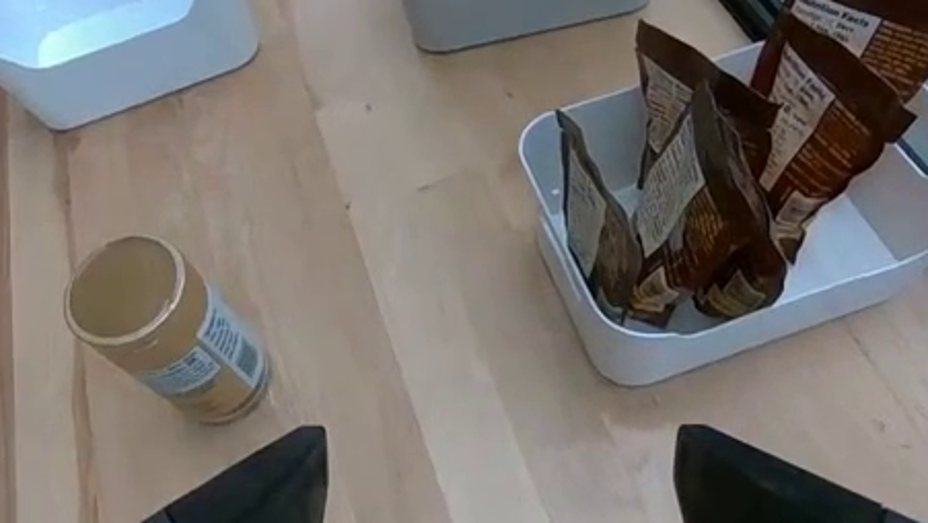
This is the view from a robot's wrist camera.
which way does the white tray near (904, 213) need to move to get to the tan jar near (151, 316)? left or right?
left
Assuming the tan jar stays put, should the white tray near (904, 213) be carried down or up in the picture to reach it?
down
